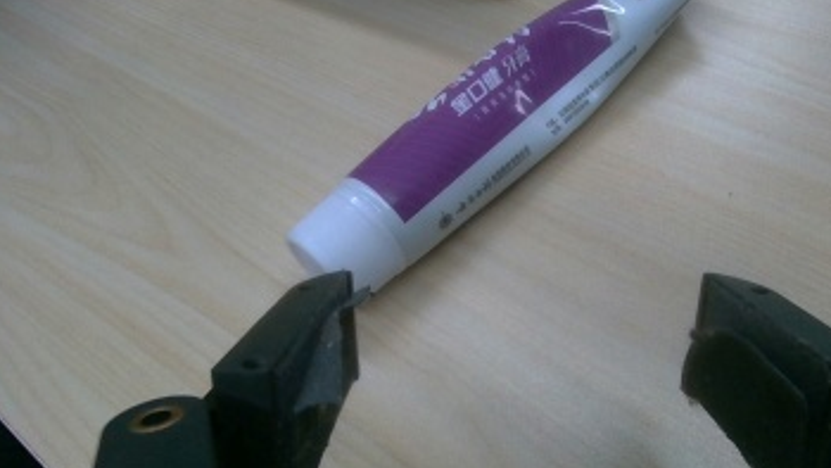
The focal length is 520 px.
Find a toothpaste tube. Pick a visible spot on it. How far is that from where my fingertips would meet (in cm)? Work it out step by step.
Where the fingertips would meet: pixel (516, 308), depth ~ 11.2 cm
Toothpaste tube: pixel (528, 93), depth ~ 15.6 cm
Ahead = object depth - fingertip depth = 15.6 - 11.2 = 4.4 cm
Right of the fingertips ~ 0.7 cm
Down from the fingertips ~ -6.2 cm
Straight-line distance = sqrt(ahead**2 + right**2 + down**2) = sqrt(4.4**2 + 0.7**2 + (-6.2)**2) = 7.6 cm
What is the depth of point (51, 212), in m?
0.178
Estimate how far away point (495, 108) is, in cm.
15.0
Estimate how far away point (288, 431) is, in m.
0.066
